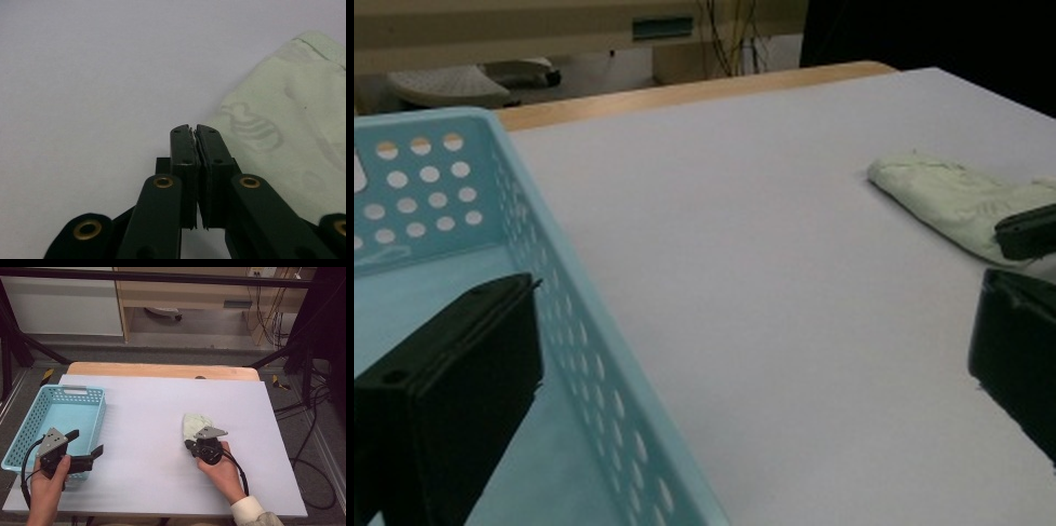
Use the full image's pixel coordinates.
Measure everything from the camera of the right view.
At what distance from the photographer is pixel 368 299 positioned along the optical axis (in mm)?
247

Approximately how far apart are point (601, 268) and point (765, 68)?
1650 mm

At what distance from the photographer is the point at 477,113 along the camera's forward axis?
24.4cm

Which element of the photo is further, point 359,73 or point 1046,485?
point 359,73

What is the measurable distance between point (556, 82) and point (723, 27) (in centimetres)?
78.2

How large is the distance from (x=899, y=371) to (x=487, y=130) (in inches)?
9.70

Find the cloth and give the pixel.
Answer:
(949,198)

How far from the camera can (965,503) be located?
0.645 ft

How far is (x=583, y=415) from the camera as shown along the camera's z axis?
196 mm

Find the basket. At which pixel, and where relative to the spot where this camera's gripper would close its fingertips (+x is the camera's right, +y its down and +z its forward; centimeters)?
(568,272), offset (-5.6, -0.4, 4.9)

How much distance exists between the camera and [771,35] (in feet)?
5.454

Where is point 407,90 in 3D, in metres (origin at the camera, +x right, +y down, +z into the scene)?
(-0.996, -0.577, 1.579)

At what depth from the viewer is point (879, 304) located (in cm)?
28.3

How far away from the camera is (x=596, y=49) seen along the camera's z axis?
1418 mm

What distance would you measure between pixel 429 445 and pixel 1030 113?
671 mm

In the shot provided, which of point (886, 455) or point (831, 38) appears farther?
point (831, 38)

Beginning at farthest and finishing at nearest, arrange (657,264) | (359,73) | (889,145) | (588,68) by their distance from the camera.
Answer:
(588,68)
(359,73)
(889,145)
(657,264)

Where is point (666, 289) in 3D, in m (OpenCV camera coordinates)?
(-0.022, 0.016, 0.275)

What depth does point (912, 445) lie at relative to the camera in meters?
0.214
